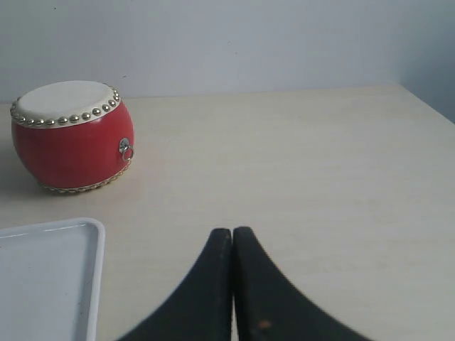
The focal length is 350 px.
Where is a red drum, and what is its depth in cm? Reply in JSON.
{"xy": [72, 127], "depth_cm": 38.3}
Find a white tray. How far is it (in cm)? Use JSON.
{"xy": [51, 261], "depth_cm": 34.5}
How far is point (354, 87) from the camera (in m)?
0.710
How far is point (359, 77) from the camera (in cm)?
69.9
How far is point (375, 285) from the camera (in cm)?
32.0
